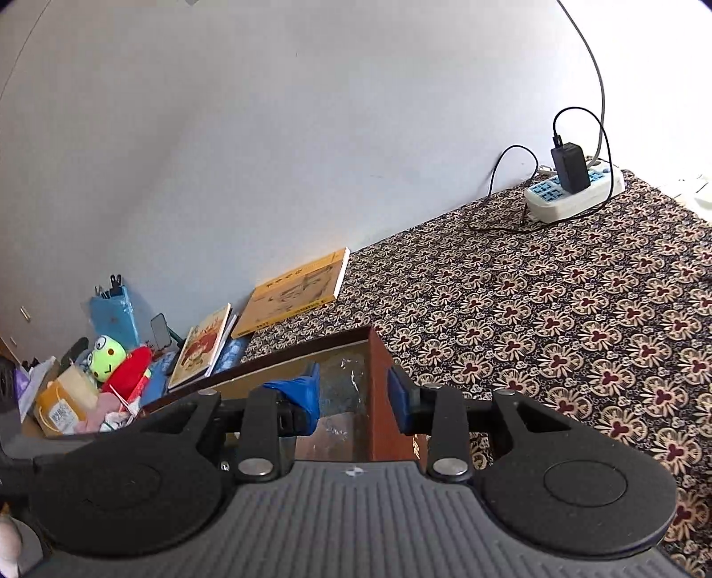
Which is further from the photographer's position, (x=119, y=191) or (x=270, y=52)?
(x=119, y=191)

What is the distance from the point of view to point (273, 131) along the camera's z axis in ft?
1.94

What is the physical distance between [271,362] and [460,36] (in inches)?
24.25

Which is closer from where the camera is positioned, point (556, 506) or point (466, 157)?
point (556, 506)

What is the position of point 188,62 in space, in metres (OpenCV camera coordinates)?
(-0.353, -0.476, 0.508)

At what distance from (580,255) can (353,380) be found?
0.32m

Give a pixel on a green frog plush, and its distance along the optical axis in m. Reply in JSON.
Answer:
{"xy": [107, 356], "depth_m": 0.691}

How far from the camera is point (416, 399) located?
96 millimetres

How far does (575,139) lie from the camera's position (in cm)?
51.9

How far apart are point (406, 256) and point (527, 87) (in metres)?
0.42

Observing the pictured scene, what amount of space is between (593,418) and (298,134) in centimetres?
63.8

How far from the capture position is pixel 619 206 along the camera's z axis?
36.4cm

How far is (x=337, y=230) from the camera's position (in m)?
0.69

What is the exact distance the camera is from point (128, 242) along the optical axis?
0.75m

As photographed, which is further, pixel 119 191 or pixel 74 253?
pixel 74 253

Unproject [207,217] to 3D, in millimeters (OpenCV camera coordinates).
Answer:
(-345, -167, 699)

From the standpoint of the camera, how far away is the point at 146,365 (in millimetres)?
731

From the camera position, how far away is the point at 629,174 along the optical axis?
40.4 cm
